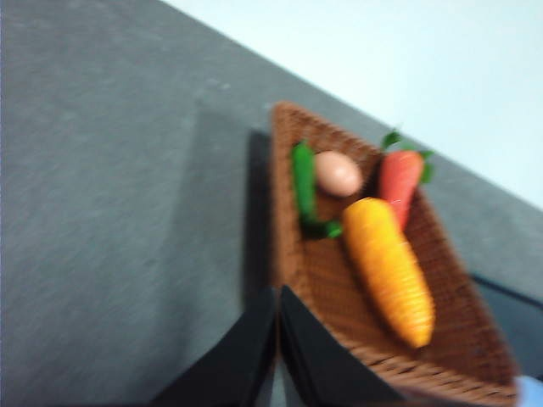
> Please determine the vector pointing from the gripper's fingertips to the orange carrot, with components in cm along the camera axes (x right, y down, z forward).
13.2, -5.6, 29.5
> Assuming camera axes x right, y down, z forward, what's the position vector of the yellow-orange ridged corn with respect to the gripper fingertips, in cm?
9.1, 2.2, 19.2
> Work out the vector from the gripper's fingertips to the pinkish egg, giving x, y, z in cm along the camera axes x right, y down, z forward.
6.3, -6.1, 28.1
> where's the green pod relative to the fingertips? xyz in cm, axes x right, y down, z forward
2.5, -5.3, 24.5
